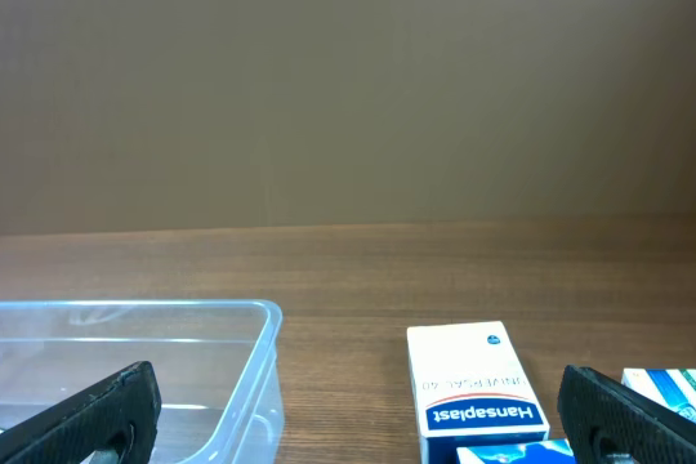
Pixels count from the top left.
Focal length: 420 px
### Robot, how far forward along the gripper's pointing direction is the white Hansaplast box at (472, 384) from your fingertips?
14.9 cm

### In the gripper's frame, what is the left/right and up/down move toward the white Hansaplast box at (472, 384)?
right by 7.0 cm / down by 14.7 cm

